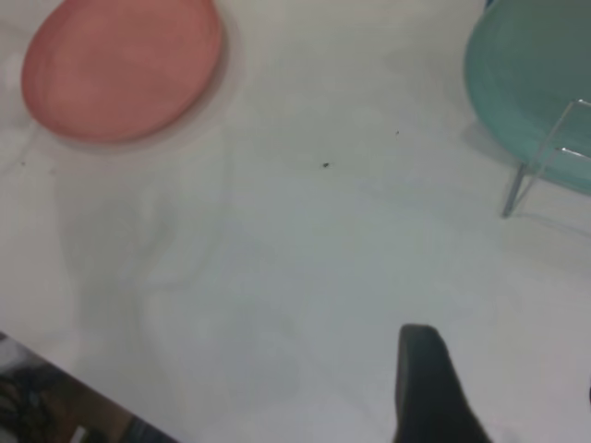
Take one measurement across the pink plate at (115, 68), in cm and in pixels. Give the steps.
Physical size ≈ 19.2 cm
Edges: (23, 71), (212, 71)
Size in pixels = 212 − 23 = 189 px
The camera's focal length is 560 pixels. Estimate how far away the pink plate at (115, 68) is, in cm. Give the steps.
Depth = focal length × physical size ÷ size in pixels = 560 × 19.2 ÷ 189 = 56.9 cm
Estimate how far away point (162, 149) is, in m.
0.513
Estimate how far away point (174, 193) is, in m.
0.491
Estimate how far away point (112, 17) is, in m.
0.584
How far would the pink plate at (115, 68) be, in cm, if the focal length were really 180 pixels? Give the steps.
Depth = focal length × physical size ÷ size in pixels = 180 × 19.2 ÷ 189 = 18.3 cm
